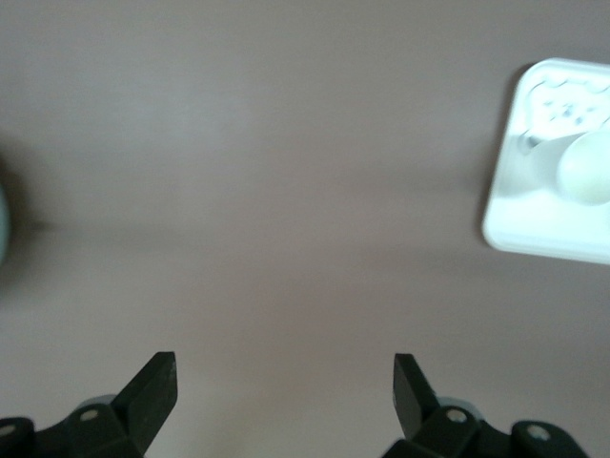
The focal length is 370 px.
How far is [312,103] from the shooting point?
0.43 m

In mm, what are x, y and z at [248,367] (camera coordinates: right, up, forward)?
(-83, -187, 513)

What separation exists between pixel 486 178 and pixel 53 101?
0.53 m

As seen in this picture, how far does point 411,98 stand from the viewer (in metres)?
0.43

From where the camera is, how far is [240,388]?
20.50 inches

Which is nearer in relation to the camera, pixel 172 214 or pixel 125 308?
pixel 172 214

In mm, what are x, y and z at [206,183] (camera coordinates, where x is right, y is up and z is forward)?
(-125, 61, 456)

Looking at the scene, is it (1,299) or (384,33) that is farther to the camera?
(1,299)

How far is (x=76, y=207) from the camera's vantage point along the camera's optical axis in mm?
467

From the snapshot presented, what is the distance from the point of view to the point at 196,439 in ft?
1.78

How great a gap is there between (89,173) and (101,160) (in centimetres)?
2.3

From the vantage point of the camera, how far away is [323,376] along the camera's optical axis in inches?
20.19

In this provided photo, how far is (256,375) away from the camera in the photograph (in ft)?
1.69

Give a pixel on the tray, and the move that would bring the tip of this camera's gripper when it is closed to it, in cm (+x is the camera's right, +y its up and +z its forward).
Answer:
(519, 224), offset (26.9, 7.3, 28.4)

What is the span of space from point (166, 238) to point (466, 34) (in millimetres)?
431

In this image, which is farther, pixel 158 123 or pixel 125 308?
pixel 125 308

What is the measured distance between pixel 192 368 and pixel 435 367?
33.7 centimetres

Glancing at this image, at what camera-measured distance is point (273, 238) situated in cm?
46.9
